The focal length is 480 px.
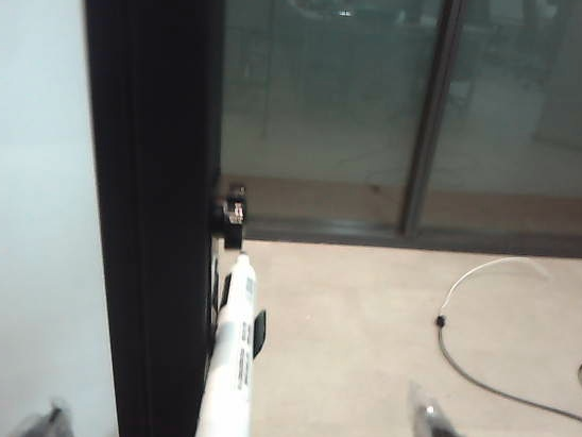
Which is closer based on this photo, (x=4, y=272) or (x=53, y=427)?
(x=53, y=427)

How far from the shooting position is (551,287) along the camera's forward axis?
6.038 ft

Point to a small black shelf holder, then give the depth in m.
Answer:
(258, 334), 0.187 m

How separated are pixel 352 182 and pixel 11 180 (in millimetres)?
1732

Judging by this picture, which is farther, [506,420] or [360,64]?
[360,64]

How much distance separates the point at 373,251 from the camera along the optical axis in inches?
77.60

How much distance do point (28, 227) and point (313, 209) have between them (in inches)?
68.82

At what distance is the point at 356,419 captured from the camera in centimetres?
118.1

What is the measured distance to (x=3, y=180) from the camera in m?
0.150

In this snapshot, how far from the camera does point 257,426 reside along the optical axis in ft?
3.729

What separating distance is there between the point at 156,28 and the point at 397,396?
129.4 centimetres

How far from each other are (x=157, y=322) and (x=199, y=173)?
0.055m

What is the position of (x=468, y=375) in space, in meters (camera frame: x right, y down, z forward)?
(0.499, 0.441, 1.357)

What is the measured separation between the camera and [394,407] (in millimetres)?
1225

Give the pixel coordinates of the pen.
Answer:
(233, 367)

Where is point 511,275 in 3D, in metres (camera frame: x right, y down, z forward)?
(0.859, 0.224, 1.896)

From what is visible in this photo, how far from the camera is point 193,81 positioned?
0.123m

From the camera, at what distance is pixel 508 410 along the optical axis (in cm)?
125.3

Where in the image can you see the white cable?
(473, 271)

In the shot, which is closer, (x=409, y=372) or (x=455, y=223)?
(x=409, y=372)
